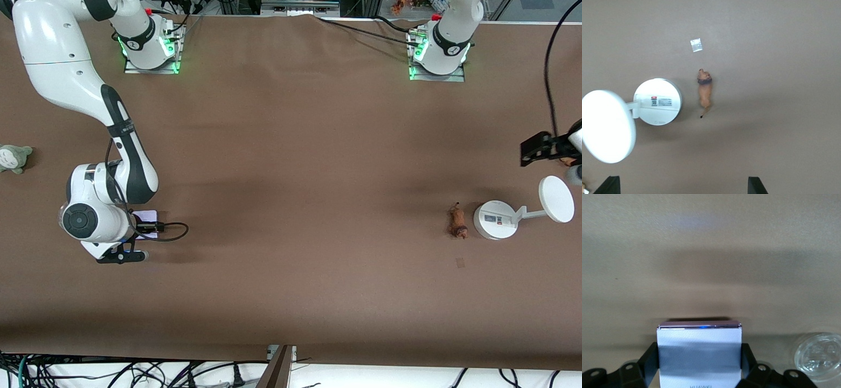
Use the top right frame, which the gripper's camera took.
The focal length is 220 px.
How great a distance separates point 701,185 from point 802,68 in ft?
1.340

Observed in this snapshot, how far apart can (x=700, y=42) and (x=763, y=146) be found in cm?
31.8

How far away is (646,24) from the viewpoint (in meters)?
0.531

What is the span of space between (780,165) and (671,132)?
306 millimetres

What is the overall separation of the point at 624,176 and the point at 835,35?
66.3cm

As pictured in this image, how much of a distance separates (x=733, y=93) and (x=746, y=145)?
144mm

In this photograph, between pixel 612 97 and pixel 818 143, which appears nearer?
pixel 612 97

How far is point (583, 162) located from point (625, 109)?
1.317ft

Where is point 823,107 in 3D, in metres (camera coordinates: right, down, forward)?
(0.284, 0.026, 0.568)

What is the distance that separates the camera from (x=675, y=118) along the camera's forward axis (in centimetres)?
56.8

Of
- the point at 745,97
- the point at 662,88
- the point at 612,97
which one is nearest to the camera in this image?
the point at 612,97

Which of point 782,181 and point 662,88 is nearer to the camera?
point 662,88

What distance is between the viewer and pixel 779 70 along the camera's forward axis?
1.814 ft

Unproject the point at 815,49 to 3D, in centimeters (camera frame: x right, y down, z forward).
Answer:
(25.4, -11.5, 54.6)

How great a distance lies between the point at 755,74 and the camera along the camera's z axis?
0.553 m

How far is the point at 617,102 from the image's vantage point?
30.8 centimetres

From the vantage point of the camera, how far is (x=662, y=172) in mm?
591

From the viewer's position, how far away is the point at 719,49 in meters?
0.543

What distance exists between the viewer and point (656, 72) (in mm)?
550

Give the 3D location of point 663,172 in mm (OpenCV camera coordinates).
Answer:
(-134, 208, 591)

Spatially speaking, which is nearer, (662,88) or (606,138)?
(606,138)

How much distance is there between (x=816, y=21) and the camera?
536 millimetres

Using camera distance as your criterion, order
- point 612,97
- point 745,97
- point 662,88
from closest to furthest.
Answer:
1. point 612,97
2. point 662,88
3. point 745,97
